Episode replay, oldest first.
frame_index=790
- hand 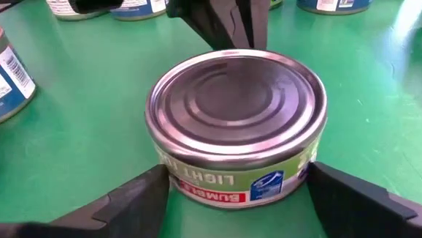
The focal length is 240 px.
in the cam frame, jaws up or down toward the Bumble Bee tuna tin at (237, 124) up
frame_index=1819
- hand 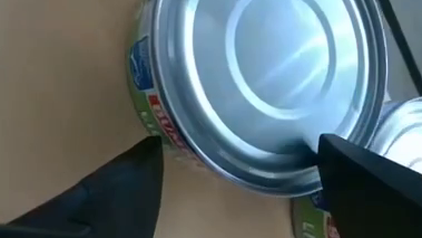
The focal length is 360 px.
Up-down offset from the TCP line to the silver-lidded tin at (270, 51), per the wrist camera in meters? 0.03 meters up
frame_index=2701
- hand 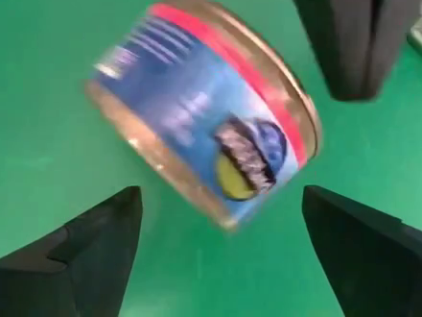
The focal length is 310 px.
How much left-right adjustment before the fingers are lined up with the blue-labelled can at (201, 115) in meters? 0.01 meters left
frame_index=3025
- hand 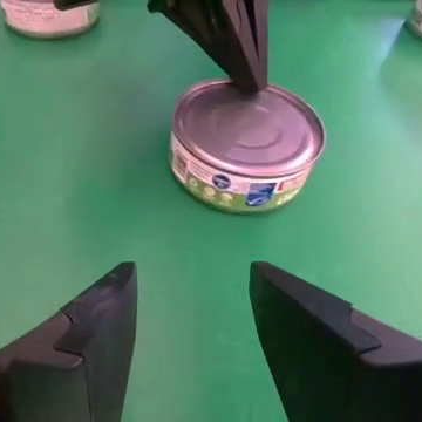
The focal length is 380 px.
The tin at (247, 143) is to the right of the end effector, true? yes
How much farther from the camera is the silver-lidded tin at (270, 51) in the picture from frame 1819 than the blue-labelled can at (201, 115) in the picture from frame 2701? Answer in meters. 0.03 meters
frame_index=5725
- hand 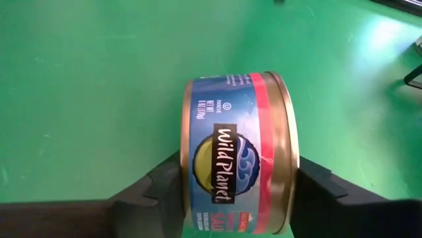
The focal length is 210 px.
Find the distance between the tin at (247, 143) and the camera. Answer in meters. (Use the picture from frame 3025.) 0.21 meters
